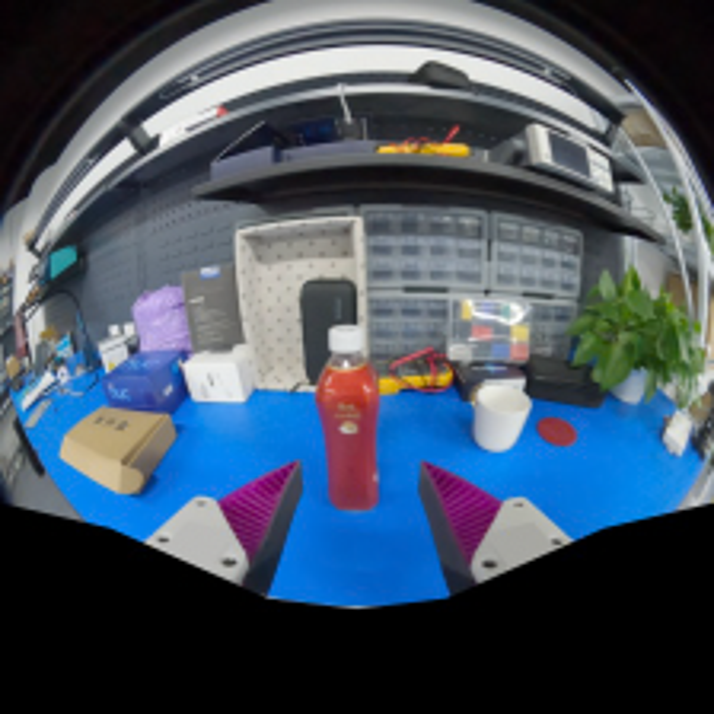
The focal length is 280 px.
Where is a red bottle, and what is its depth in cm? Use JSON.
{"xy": [349, 387], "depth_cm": 24.3}
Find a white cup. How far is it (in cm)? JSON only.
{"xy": [489, 419], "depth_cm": 35.6}
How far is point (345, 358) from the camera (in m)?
0.247
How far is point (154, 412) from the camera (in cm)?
45.3
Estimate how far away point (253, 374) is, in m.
0.598
